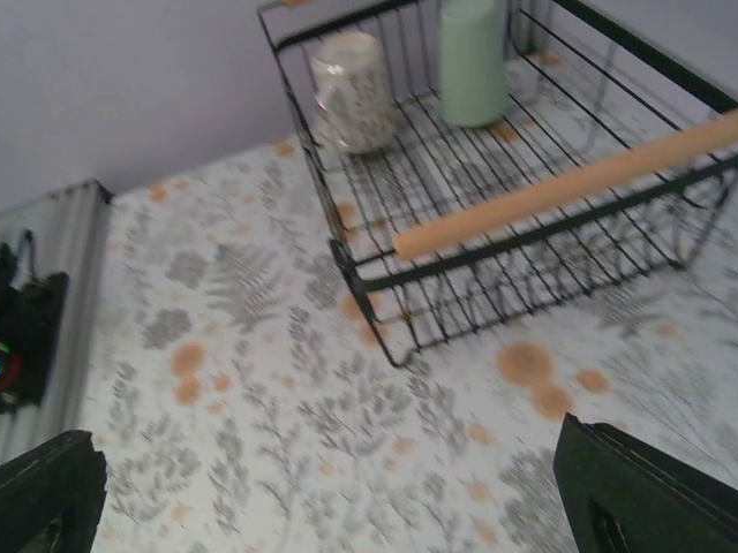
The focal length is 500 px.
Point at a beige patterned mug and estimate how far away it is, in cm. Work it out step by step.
Pixel: (356, 104)
Opposite edges: (349, 32), (357, 152)
Apparent span = √((357 − 349)² + (152 − 32)²) = 120 px
Real span ≈ 14.1 cm
Depth = focal length × real span ÷ apparent span = 500 × 14.1 ÷ 120 = 58.8 cm
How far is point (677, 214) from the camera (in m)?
0.493
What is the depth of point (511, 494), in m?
0.375
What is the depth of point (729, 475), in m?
0.348
